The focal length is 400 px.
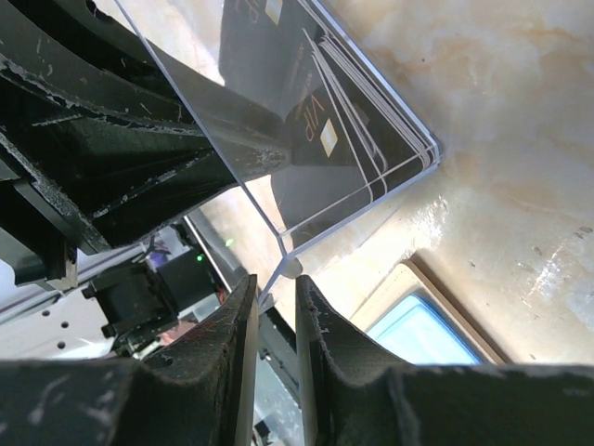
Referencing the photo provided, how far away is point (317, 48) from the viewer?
0.460 feet

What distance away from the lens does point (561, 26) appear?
0.084 m

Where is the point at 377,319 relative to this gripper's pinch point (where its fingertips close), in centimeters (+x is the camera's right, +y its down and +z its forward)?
(4.9, 2.9, 6.2)

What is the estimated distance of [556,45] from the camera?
87 millimetres

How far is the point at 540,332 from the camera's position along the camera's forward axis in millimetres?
127

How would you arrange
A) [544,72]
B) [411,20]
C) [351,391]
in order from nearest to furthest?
[351,391] → [544,72] → [411,20]

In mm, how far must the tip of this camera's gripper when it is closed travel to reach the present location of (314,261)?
104

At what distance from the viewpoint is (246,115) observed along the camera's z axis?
153 millimetres

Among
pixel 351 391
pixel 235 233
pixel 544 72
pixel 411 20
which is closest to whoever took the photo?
pixel 351 391

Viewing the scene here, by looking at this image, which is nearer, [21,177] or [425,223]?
[21,177]

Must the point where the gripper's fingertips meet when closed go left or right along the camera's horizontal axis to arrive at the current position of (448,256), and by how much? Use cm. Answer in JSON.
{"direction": "right", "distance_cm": 6.2}

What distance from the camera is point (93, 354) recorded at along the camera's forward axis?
0.411 m

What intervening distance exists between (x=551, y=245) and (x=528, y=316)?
3.0 centimetres

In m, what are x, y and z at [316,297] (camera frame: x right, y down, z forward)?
(0.006, 0.022, 0.116)

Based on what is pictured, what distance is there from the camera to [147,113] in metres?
0.116

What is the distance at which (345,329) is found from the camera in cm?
9.4

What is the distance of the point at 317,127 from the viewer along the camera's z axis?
0.147 m

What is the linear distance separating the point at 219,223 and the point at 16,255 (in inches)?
11.08

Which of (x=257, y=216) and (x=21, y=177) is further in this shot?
(x=257, y=216)

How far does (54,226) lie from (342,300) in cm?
15.9

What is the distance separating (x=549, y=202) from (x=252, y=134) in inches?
3.84

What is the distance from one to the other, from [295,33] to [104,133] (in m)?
0.076

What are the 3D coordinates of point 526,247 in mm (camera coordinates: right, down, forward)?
(66, 7, 117)

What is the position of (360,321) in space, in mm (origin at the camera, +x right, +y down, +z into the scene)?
(36, 57, 232)

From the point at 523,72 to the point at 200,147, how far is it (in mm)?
98

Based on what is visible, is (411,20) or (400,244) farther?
(400,244)

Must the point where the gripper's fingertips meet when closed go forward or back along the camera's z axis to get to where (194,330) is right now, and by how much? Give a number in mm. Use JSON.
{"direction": "back", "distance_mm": 56}
